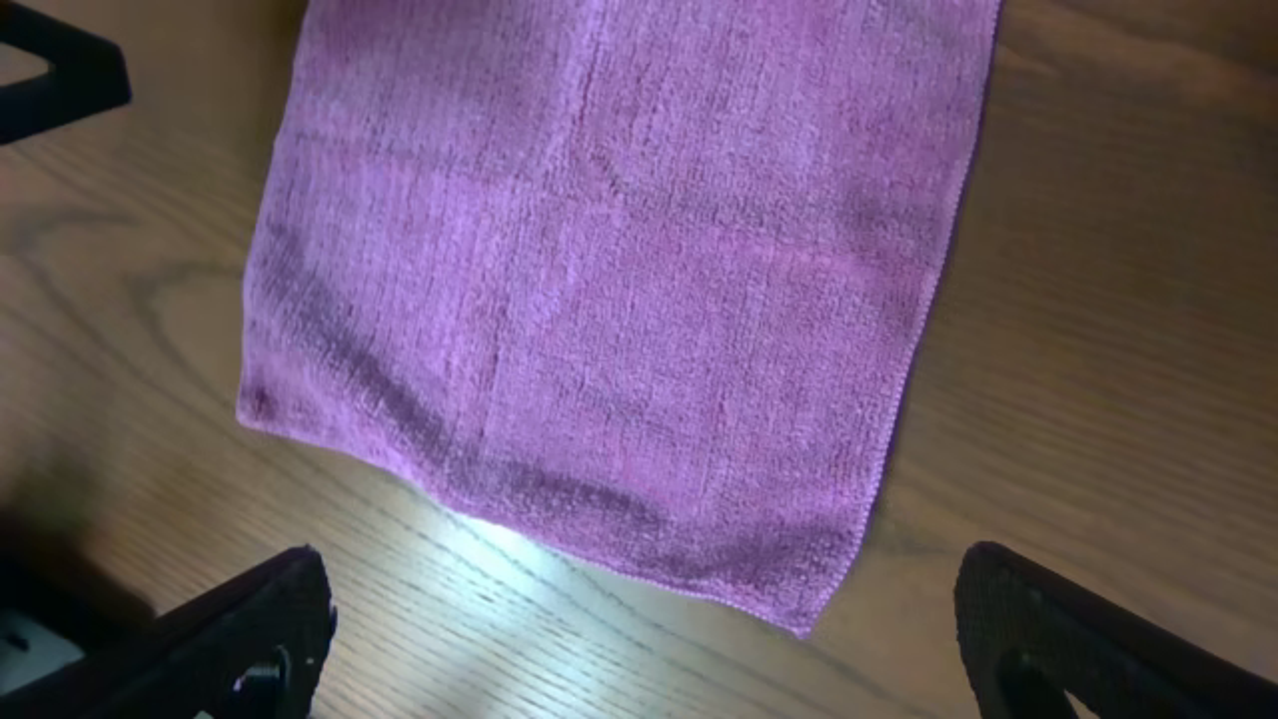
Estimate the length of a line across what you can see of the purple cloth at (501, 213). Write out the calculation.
Real size: about 30.5 cm
Endpoints: (274, 154), (922, 323)
Size in the image = sqrt((922 - 274)^2 + (323 - 154)^2) = 670 px
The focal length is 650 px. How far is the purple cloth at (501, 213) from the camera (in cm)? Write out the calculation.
Distance from the camera = focal length * real size / size in the image = 650 * 30.5 / 670 = 29.6 cm
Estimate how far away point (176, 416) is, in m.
0.33
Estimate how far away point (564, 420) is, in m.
0.28
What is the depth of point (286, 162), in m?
0.31
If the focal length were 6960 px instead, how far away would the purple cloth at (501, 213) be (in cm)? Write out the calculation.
Distance from the camera = focal length * real size / size in the image = 6960 * 30.5 / 670 = 316.8 cm
